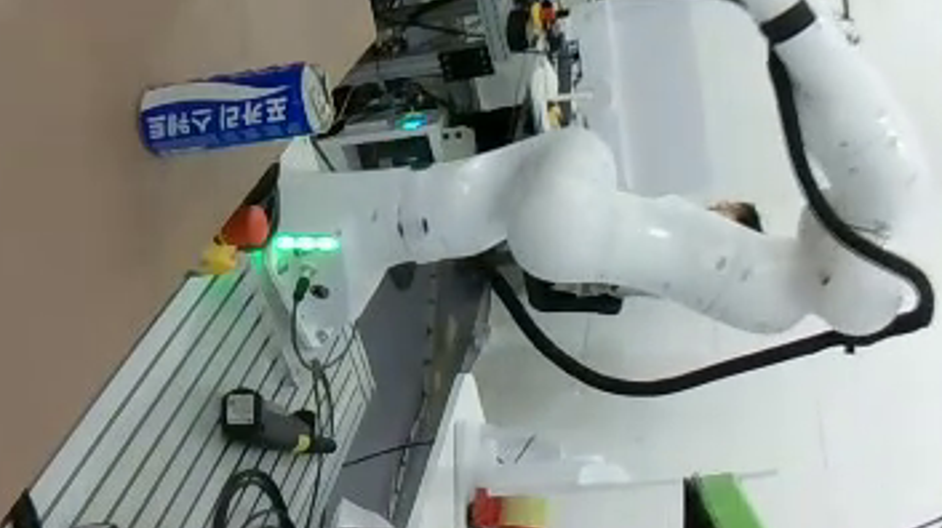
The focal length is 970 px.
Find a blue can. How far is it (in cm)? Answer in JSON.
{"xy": [262, 105], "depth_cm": 68.5}
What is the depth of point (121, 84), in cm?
72.3
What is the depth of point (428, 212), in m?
1.252
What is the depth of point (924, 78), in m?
3.475
